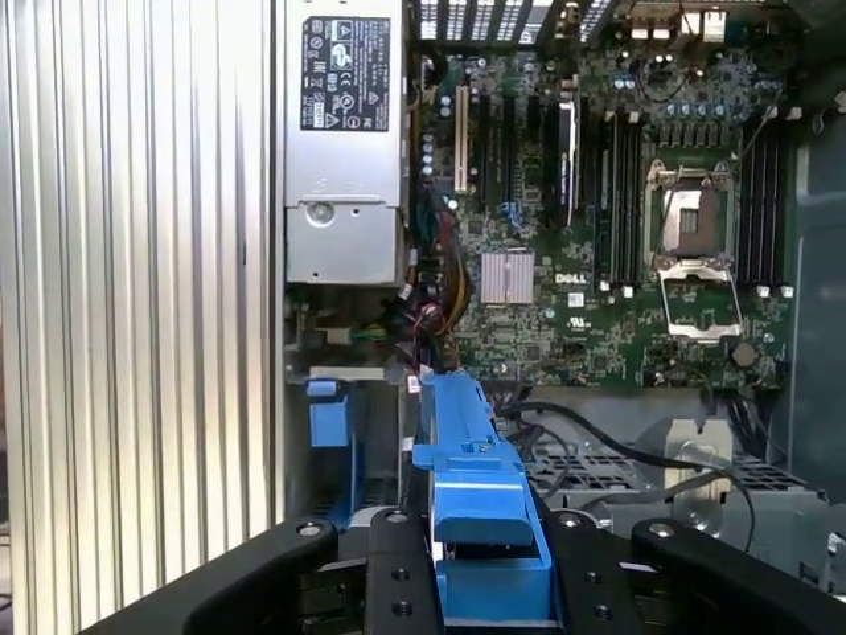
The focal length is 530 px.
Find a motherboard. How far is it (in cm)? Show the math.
Pixel: (703, 177)
Endpoints: (603, 385), (607, 46)
Span in the image = sqrt((607 - 603)^2 + (385 - 46)^2) = 339 px
Actual span ≈ 29.2 cm
Depth = focal length * actual span / span in the image = 530 * 29.2 / 339 = 45.7 cm
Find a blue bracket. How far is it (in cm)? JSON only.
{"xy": [483, 503], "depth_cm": 10.1}
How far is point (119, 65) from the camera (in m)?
0.460
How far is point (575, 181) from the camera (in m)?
0.379
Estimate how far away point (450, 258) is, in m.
0.385
